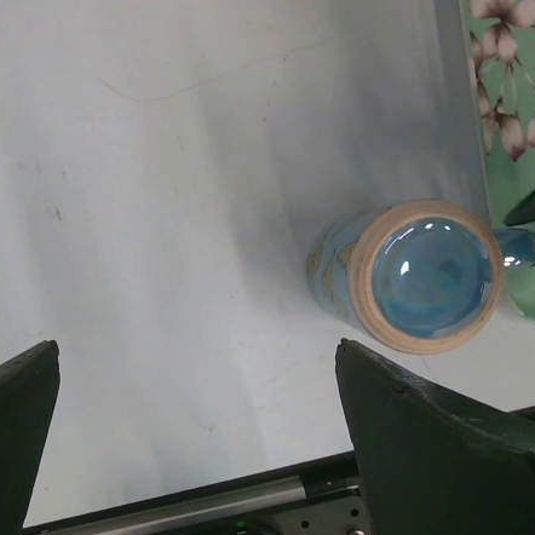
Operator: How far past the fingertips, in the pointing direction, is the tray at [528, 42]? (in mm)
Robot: 273 mm
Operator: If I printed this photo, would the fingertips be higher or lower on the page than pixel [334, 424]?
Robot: higher
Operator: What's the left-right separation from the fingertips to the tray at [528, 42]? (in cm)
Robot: right 23.8 cm
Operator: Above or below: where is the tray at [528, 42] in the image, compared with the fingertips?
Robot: above
